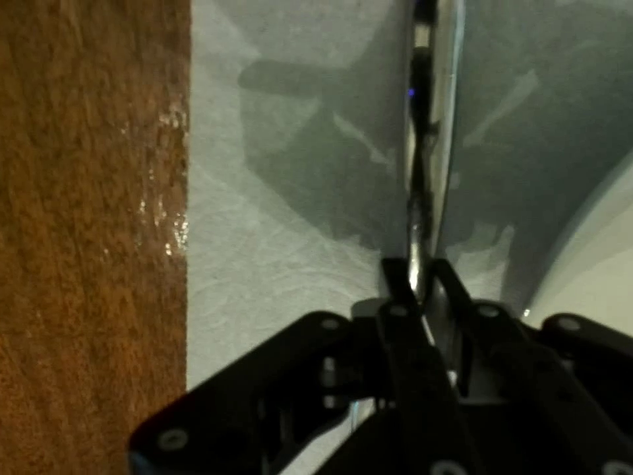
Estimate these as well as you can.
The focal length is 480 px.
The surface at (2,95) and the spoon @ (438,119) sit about 4.9 in from each other.
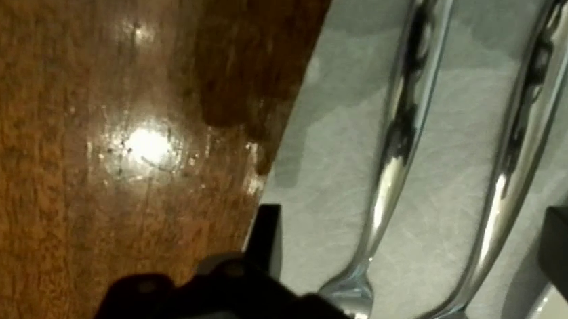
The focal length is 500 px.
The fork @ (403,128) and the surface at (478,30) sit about 1.6 in from each other.
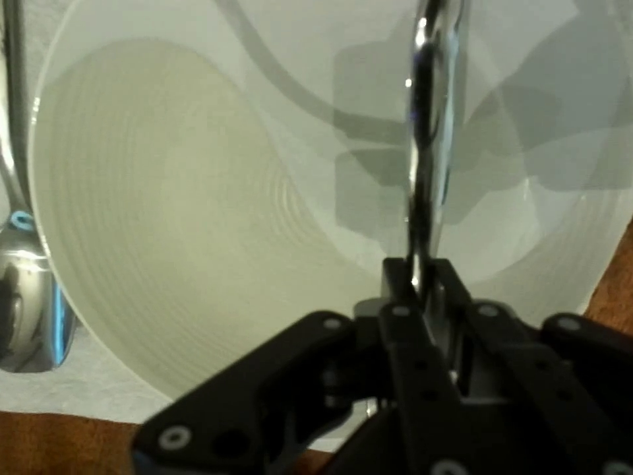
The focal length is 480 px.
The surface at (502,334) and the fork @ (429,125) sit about 2.6 in from each other.
